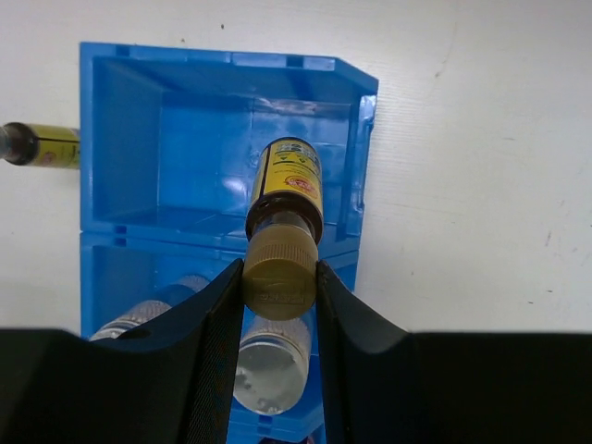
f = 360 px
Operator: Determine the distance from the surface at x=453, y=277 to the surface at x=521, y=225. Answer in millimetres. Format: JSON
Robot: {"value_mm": 86}
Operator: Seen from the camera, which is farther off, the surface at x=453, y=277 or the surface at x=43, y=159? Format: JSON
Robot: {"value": "surface at x=453, y=277"}
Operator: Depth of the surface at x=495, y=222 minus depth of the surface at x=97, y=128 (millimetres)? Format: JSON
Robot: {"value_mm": 77}
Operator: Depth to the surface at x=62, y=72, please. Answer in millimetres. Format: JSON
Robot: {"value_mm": 399}
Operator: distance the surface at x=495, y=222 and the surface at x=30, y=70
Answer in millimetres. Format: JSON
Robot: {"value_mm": 534}
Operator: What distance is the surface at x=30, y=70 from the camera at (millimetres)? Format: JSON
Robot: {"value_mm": 402}
